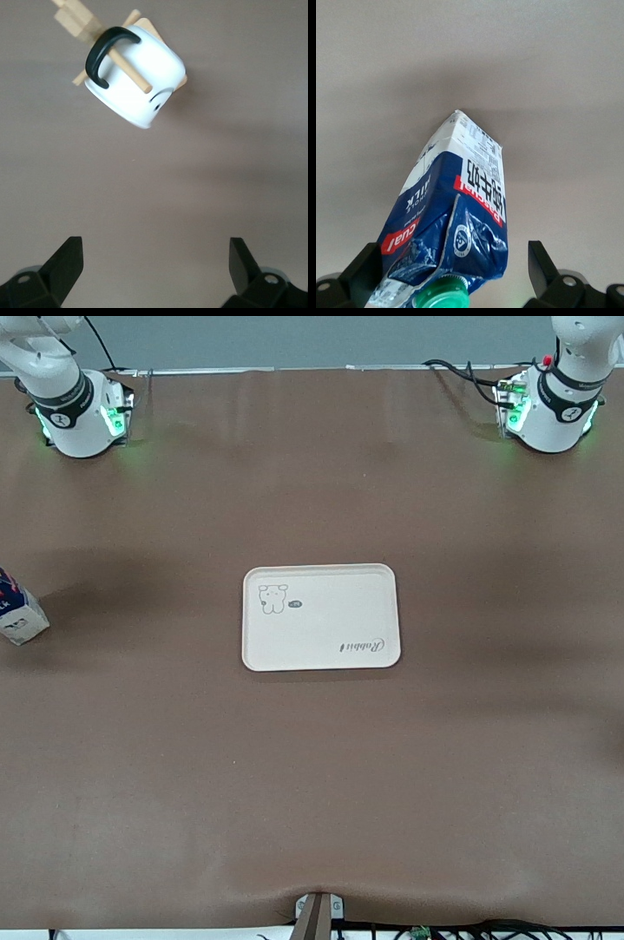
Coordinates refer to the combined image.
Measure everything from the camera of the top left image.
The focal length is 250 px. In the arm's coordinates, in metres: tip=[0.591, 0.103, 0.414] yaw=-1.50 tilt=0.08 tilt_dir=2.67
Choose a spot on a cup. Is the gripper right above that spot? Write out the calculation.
Cup: at (155, 63)
Where the gripper would land: (175, 154)
Error right in the picture ≈ -0.010 m
Error up in the picture ≈ 0.143 m
Picture right, in the arm's axes = (cos(yaw), sin(yaw)) = (cos(-1.50), sin(-1.50)) = (0.071, -0.997)
Picture up, in the arm's axes = (-sin(yaw), cos(yaw)) = (0.997, 0.071)
Move = error right × picture right + error up × picture up = -0.010 × (0.071, -0.997) + 0.143 × (0.997, 0.071) = (0.142, 0.020) m
New position = tip + move = (0.591, 0.103) + (0.142, 0.020) = (0.733, 0.123) m
Length of the move = √(0.142² + 0.020²) = 0.143 m
Lined up (within 0.02 m)? 0.143 ≥ 0.02, so no
